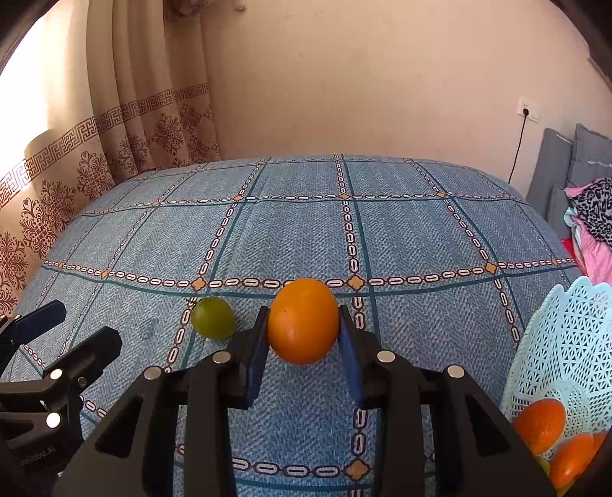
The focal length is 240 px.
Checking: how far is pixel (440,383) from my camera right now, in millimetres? Along the camera's viewing axis, pixel (440,383) is 65 millimetres out.
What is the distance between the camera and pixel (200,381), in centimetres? The distance from the camera to pixel (200,381) is 6 centimetres.
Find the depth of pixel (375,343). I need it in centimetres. Looking through the camera, pixel (375,343) is about 9 centimetres away.
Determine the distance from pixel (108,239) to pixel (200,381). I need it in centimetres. The distance separating pixel (108,239) and pixel (200,381) is roughly 28 centimetres.
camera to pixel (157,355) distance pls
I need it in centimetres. The z-distance from the camera to pixel (157,355) is 13 centimetres.
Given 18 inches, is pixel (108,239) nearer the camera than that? Yes.
